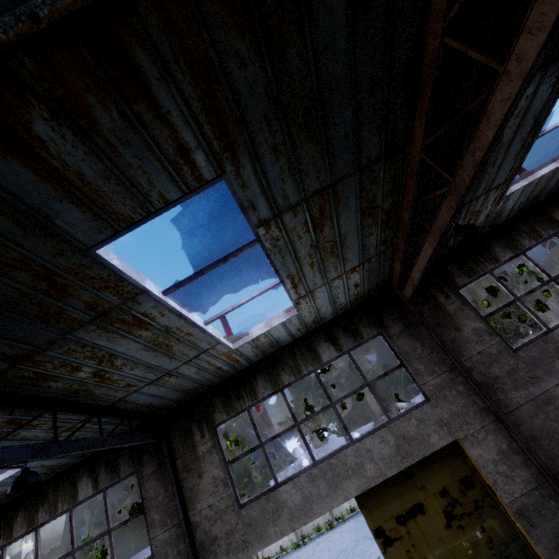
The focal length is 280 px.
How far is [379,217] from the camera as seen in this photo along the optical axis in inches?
222

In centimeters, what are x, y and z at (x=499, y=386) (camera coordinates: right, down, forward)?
(539, 263, 686)

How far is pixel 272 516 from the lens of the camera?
6805mm

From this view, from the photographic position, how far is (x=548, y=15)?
2.25 m

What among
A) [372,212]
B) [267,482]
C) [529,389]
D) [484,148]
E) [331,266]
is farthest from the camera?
[267,482]

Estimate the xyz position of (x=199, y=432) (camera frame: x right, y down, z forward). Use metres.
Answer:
(-2.28, 4.38, 7.98)

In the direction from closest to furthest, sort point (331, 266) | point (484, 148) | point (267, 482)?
point (484, 148), point (331, 266), point (267, 482)

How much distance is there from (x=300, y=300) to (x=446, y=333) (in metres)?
4.21

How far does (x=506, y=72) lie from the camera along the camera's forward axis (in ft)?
8.98

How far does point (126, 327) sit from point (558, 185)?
39.4ft

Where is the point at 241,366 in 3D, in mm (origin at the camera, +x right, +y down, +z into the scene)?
(-1125, 2573, 8273)

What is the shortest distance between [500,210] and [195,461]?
36.1ft

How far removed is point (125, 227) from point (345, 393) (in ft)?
79.8

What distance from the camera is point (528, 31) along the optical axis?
2414mm

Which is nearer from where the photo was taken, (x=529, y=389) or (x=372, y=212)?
(x=372, y=212)

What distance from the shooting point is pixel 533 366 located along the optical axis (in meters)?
6.88

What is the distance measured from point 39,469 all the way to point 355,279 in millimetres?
10020

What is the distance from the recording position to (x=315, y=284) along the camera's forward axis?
6.54 meters

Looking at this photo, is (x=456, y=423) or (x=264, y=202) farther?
(x=456, y=423)

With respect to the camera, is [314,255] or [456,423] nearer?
[314,255]

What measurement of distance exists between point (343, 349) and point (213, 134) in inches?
261

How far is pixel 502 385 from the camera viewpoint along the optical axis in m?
6.86

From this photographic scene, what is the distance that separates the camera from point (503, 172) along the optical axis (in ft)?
20.9
